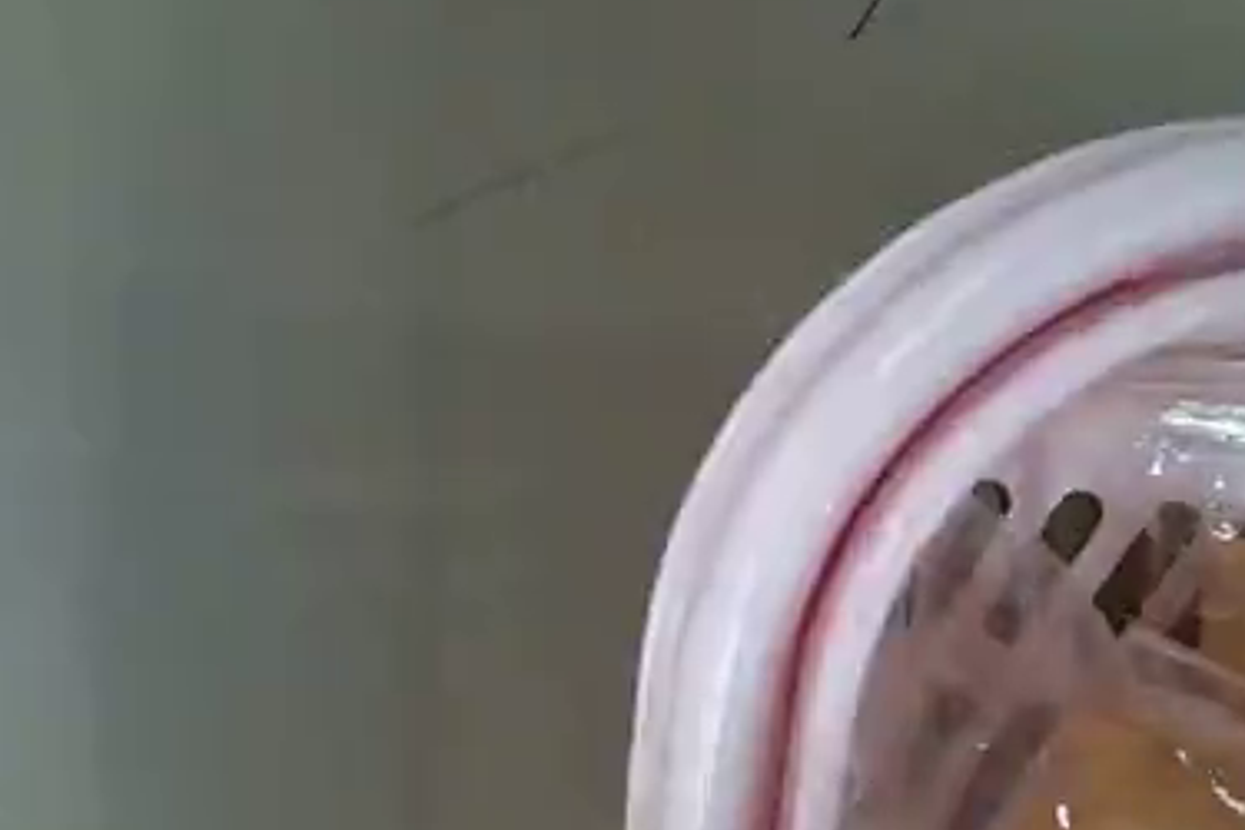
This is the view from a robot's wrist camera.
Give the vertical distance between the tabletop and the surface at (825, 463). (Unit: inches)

Its height is 4.0 inches.

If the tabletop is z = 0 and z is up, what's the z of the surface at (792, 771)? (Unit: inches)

It's 4.3 inches up.

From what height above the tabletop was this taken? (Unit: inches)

The camera is at 9.7 inches.

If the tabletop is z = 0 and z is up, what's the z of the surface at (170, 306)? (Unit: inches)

Its height is 0.0 inches.

